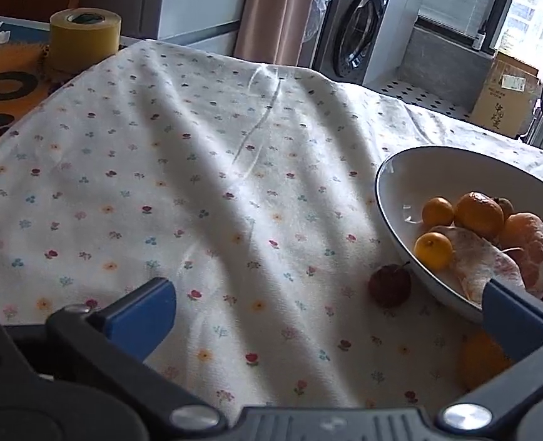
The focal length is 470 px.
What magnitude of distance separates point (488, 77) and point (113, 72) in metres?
2.263

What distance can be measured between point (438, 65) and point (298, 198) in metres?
2.569

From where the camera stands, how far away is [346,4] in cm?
159.2

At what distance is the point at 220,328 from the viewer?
23.5 cm

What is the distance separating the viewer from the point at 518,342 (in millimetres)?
105

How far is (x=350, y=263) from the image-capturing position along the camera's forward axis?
0.967 feet

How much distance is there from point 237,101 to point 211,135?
3.31 inches

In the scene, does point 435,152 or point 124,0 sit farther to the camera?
point 124,0

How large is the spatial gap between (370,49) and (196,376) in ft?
6.836

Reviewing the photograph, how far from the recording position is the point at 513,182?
1.193 ft

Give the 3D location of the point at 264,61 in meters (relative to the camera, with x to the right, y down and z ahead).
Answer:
(-0.024, -0.440, 1.249)

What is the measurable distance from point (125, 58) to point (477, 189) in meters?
0.366

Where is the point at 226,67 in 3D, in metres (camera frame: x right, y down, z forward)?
(-0.053, -0.170, 0.503)

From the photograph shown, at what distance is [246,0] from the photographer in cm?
112.2

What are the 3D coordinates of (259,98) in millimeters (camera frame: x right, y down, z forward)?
(-13, -122, 458)

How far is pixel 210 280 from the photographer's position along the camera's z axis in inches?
10.21

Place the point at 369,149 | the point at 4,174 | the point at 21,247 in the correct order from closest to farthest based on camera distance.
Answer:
the point at 21,247, the point at 4,174, the point at 369,149

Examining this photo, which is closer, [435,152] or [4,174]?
[4,174]

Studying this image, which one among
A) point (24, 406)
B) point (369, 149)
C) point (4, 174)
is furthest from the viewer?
point (369, 149)

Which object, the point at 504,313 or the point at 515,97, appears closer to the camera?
the point at 504,313

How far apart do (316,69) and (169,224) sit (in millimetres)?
1533

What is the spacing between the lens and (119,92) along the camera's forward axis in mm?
397

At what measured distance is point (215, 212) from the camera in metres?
0.298
